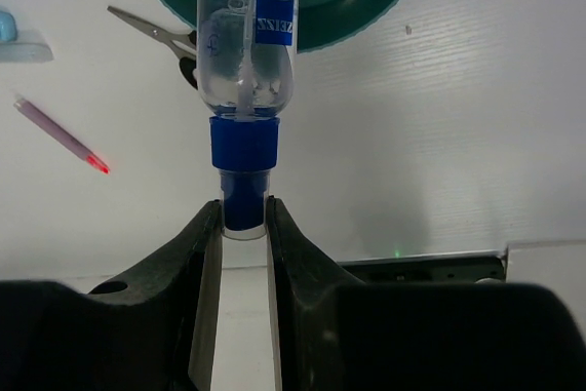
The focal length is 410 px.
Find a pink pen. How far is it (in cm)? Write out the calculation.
Position in the image: (28, 110)
Endpoints: (17, 100), (107, 173)
Size in pixels = √((107 - 17)² + (173 - 100)²) = 116 px
Real size ≈ 10.6 cm
Depth = focal length × real size / size in pixels = 410 × 10.6 / 116 = 37.5 cm
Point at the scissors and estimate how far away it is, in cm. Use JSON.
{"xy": [160, 34], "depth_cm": 31.6}
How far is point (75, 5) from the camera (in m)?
0.31
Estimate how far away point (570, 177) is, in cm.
33.9
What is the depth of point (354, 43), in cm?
29.8
